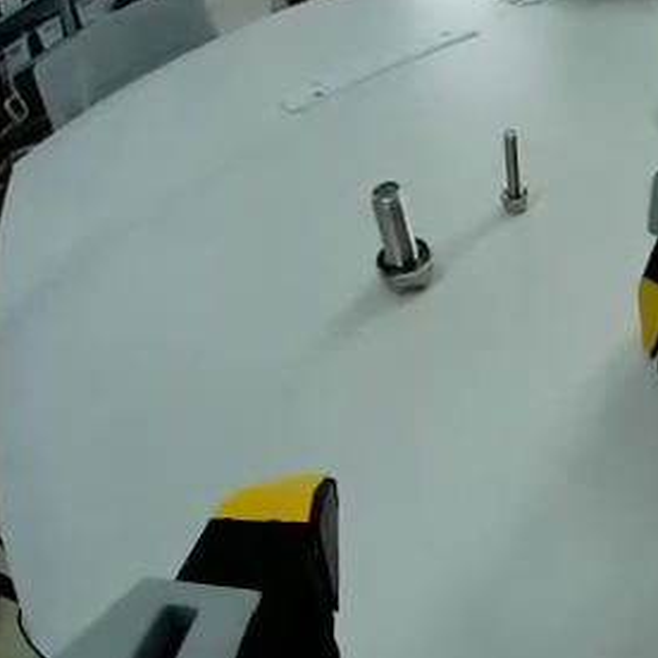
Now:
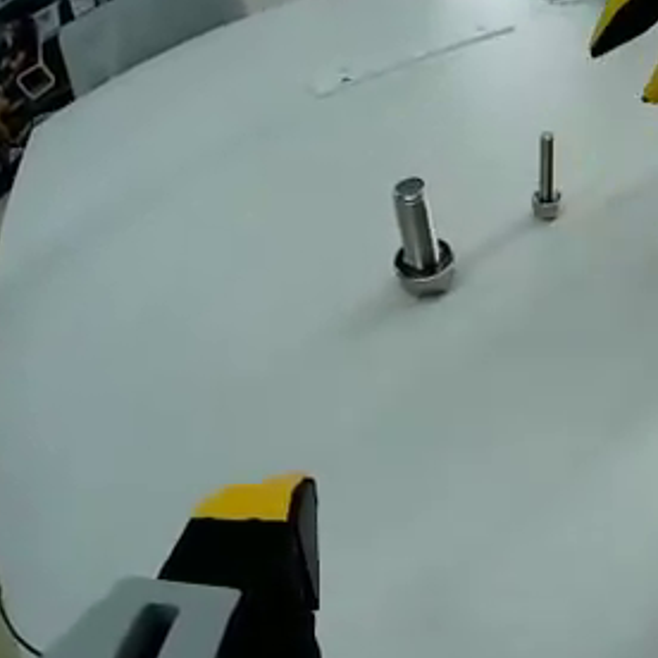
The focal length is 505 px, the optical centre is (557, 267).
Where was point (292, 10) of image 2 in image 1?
[260, 29]
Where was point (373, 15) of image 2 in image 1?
[340, 29]
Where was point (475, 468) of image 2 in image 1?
[462, 447]
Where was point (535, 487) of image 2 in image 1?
[518, 461]
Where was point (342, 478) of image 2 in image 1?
[339, 466]
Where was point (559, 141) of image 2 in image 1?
[522, 138]
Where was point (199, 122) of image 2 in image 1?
[178, 145]
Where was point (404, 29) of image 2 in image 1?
[370, 41]
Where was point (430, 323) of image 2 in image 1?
[413, 319]
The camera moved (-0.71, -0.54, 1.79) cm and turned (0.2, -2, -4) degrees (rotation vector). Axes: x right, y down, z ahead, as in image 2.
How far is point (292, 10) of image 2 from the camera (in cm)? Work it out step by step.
Same point in image 1: (260, 29)
Lens distortion: too large to triangulate
Estimated depth ≈ 81.3 cm
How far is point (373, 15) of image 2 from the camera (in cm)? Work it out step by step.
Same point in image 1: (340, 29)
Lens distortion: too large to triangulate
Estimated depth ≈ 72.0 cm
